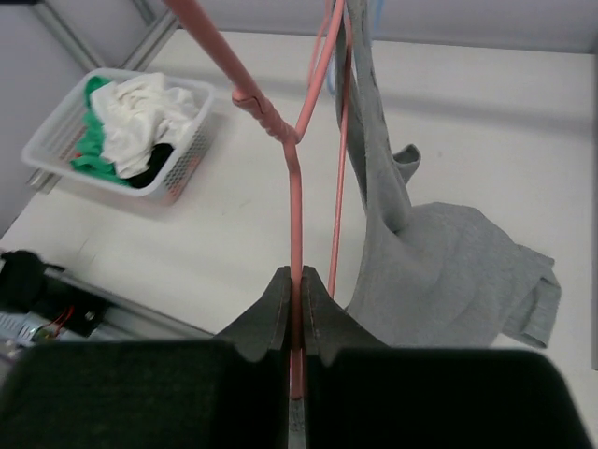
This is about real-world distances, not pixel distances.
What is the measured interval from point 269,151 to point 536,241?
486 mm

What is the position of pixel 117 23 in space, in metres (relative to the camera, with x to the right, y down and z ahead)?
(-0.485, -0.544, 0.957)

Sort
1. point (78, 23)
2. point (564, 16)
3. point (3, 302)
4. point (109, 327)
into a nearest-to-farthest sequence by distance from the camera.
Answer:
point (3, 302) < point (109, 327) < point (564, 16) < point (78, 23)

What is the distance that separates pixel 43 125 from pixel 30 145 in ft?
0.162

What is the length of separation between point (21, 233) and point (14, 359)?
10.88 inches

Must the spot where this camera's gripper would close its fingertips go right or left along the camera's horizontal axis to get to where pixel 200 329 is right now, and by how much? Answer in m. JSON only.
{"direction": "left", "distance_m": 0.157}

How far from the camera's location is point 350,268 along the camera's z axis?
577 millimetres

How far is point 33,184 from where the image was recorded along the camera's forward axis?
2.588ft

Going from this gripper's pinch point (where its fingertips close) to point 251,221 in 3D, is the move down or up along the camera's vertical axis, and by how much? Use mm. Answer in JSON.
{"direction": "up", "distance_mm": 32}

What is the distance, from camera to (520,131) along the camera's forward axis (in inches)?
24.89

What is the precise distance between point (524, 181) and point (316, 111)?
403 millimetres

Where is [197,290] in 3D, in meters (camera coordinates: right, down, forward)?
(-0.172, 0.103, 0.613)

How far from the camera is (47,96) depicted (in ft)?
2.680

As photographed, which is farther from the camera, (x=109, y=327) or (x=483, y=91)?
(x=483, y=91)

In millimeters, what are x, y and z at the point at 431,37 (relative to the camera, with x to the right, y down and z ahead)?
(288, -419, 792)

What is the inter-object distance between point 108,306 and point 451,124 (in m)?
0.694

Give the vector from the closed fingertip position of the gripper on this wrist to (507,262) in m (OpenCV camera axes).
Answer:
(0.298, 0.030, 0.368)

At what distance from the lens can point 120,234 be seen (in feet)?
2.309

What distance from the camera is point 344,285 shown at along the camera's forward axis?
0.566m

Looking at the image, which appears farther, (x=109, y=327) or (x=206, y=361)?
(x=109, y=327)

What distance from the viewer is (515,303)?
19.46 inches

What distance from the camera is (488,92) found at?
686mm

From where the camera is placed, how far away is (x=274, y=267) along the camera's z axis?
605 millimetres

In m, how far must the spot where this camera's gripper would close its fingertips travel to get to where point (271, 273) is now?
0.457

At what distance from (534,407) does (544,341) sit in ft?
1.801

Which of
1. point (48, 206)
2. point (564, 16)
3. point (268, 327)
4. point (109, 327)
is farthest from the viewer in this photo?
point (48, 206)
